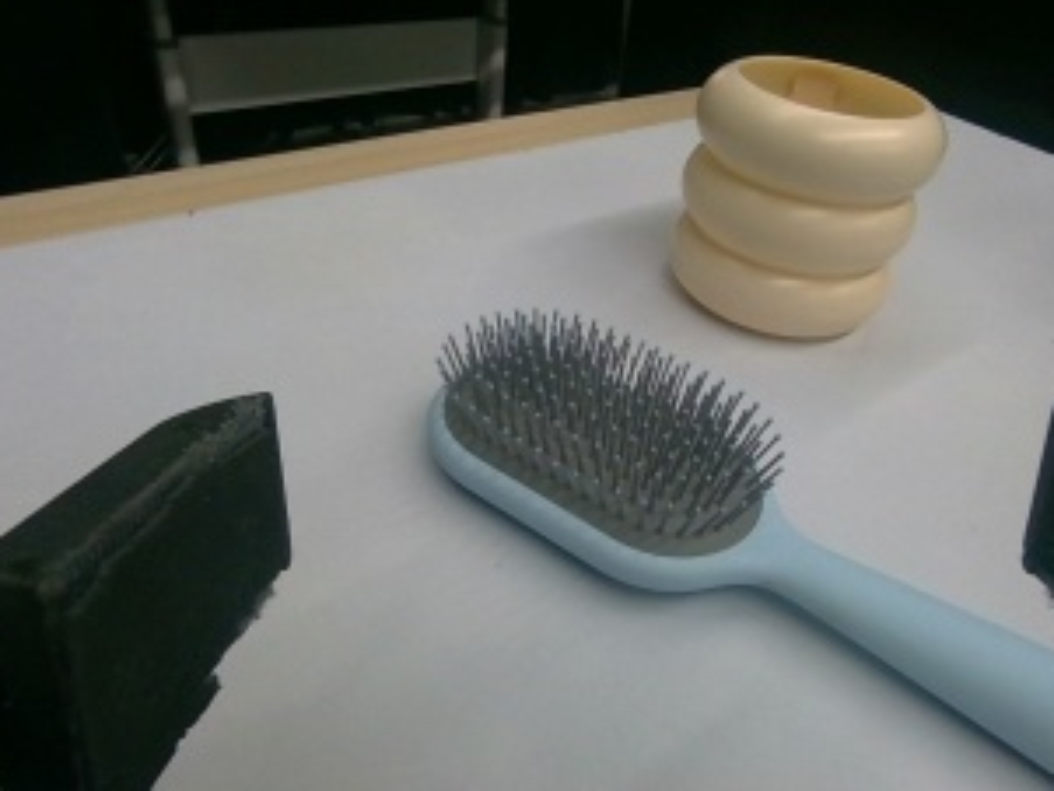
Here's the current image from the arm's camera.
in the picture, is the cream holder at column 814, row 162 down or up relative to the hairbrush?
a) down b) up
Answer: b)
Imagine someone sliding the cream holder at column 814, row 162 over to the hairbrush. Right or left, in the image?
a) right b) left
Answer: b)
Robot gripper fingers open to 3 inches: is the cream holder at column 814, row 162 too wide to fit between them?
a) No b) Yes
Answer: b)
